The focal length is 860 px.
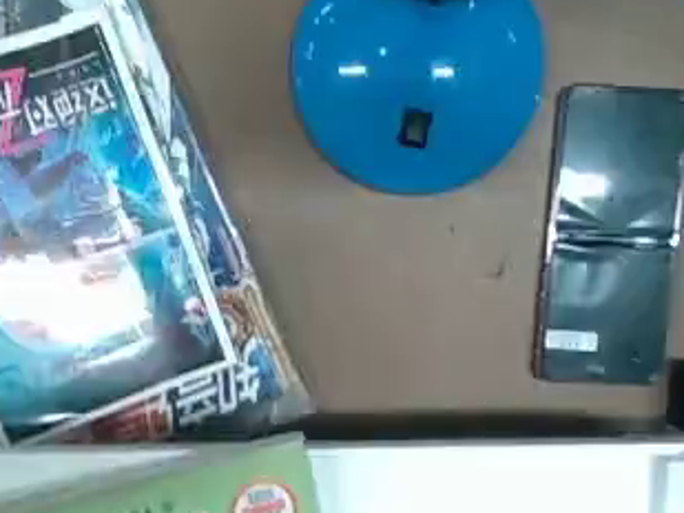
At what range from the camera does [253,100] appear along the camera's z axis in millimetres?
495

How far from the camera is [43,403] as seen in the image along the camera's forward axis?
458 mm

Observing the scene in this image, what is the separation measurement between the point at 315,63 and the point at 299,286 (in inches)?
4.89

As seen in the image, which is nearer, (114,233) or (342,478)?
(342,478)

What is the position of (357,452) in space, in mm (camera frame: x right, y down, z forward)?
(7, 91, 390)

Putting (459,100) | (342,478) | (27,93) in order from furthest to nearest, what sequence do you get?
1. (459,100)
2. (27,93)
3. (342,478)

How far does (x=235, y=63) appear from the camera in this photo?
0.493 meters

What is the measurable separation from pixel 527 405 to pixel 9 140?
1.086 feet

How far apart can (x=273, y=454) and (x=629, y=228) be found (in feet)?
0.855

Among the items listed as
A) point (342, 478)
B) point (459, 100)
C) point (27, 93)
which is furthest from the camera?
point (459, 100)

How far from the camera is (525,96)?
1.631ft

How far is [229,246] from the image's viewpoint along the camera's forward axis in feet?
1.604

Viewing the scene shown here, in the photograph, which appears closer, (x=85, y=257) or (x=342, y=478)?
(x=342, y=478)

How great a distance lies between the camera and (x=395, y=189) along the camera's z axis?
0.496 metres

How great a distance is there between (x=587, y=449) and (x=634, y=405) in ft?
0.438

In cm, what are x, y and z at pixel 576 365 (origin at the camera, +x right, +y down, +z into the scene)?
(13.7, 6.5, 50.9)

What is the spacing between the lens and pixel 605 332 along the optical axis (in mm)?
509

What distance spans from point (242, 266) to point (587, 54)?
22.8 centimetres

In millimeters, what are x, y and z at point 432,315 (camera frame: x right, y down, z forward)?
(53, 35, 509)

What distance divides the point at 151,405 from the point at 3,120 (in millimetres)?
175

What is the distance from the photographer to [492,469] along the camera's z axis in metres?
0.397

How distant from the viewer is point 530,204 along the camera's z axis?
511mm
